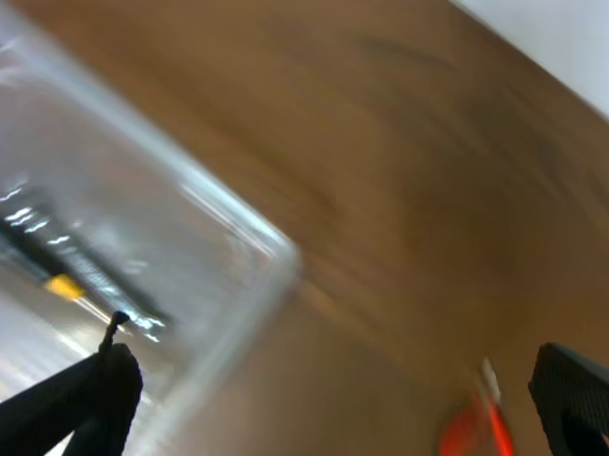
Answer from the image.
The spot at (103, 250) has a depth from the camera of 0.366 m.
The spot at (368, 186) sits 0.400 m from the camera.
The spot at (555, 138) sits 0.430 m from the camera.
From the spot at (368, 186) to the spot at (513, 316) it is 0.199 m.
